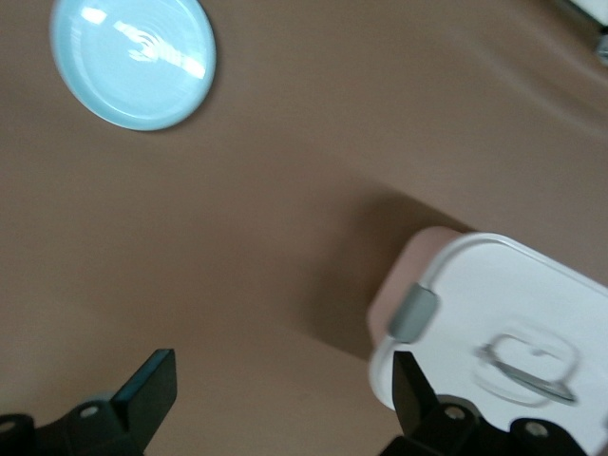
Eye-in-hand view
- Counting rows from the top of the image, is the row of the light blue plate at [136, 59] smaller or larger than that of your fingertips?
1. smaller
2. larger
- 1
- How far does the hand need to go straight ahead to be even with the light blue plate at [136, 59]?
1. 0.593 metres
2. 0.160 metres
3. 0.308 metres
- 3
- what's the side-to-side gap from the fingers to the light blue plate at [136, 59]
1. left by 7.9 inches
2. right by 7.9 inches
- 1
